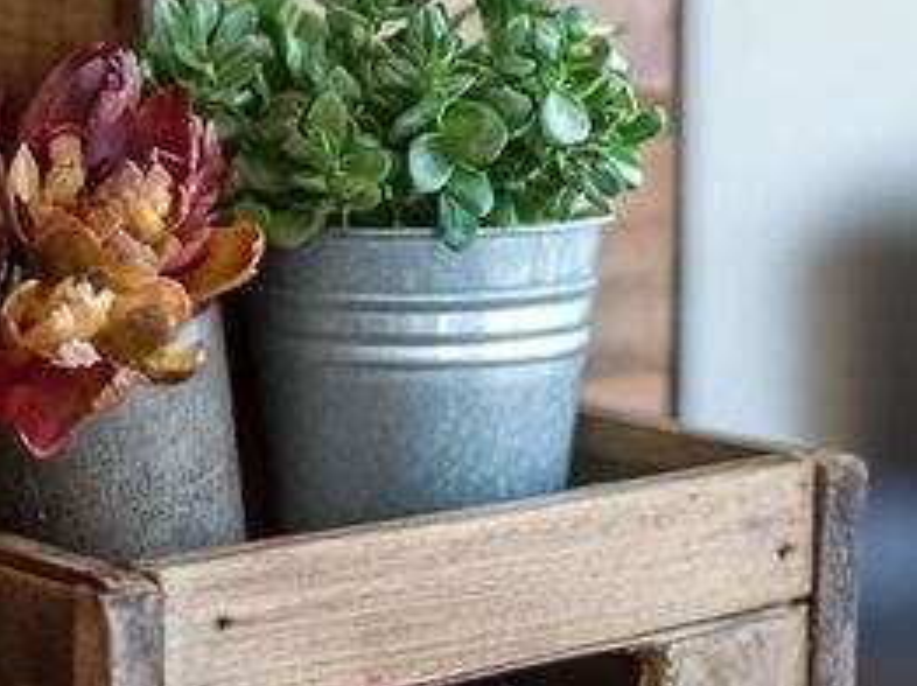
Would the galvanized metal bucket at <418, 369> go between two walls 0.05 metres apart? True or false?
False.
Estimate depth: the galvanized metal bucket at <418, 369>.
1.59 metres.
